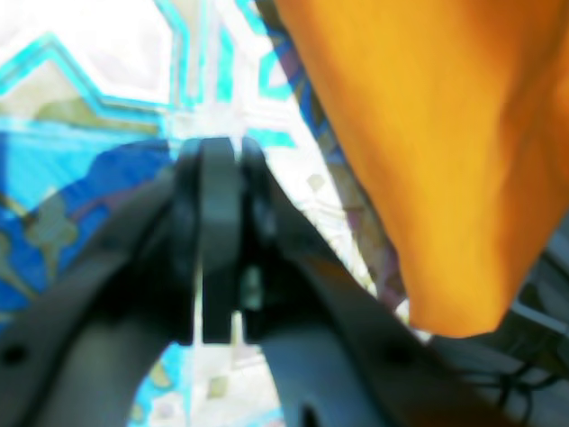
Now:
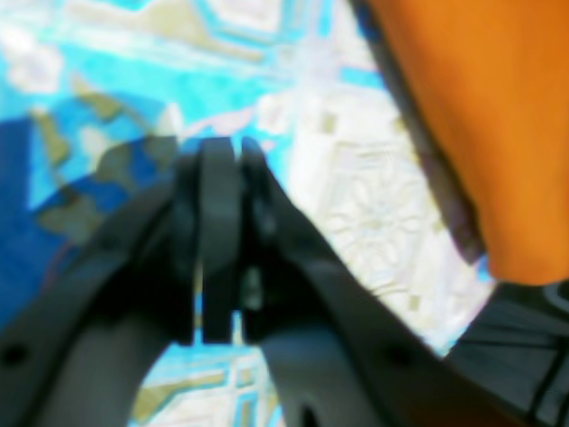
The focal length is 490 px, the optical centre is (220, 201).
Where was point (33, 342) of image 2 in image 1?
on the gripper
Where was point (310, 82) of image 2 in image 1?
hidden
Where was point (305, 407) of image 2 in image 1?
on the gripper
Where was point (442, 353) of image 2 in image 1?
hidden
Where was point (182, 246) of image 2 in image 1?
on the gripper
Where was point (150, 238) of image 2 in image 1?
on the gripper
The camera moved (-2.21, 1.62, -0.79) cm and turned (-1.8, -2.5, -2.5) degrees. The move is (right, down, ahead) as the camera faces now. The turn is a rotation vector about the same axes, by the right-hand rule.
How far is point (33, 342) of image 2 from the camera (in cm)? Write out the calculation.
Match in image 1: it moves with the camera, so can't triangulate
Depth by eye ≈ 6.7 cm
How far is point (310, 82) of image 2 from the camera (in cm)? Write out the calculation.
Match in image 1: hidden, so can't triangulate
Depth by eye ≈ 14.5 cm
